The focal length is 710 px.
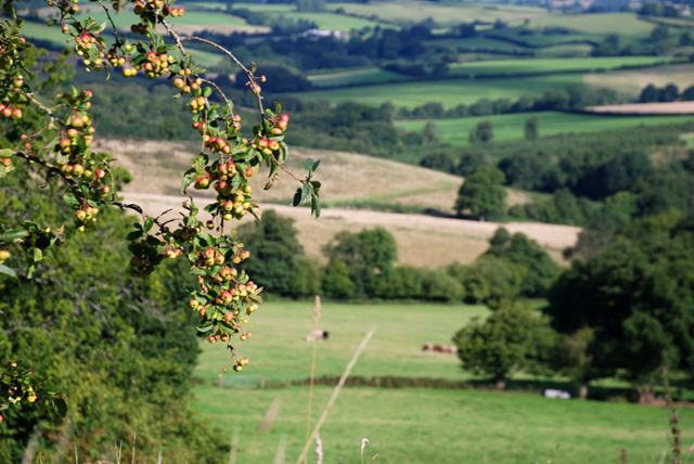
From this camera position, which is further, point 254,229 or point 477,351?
point 254,229

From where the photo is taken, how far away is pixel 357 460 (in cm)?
2466

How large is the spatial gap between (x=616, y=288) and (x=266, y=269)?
3107 centimetres

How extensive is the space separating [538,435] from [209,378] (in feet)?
67.8

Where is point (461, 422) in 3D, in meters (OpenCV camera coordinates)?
(6.28, 10.44, 38.94)

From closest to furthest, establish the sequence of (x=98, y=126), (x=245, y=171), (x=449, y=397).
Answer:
(x=245, y=171), (x=449, y=397), (x=98, y=126)

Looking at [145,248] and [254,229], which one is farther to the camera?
[254,229]

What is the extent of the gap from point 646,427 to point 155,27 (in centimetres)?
4188

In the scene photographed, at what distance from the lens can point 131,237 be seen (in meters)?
2.91

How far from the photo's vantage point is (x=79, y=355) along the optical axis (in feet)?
60.5

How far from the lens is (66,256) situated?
1769cm

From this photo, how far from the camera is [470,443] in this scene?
35.2 meters

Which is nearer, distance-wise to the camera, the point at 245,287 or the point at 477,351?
the point at 245,287

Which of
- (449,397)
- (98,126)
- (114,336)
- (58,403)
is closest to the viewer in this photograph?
(58,403)

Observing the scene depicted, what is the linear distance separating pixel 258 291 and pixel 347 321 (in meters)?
63.9

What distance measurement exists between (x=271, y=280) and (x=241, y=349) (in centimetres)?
1997

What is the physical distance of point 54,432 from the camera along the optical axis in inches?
530

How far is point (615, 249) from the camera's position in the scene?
6169 cm

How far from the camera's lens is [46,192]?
19.2 metres

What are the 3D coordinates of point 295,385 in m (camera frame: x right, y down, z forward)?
(-3.41, 10.15, 46.94)

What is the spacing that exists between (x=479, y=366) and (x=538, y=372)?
459 cm

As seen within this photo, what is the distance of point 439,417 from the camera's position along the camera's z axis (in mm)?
39938

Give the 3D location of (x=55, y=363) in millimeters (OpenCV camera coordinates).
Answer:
(-5766, 2609, 14055)
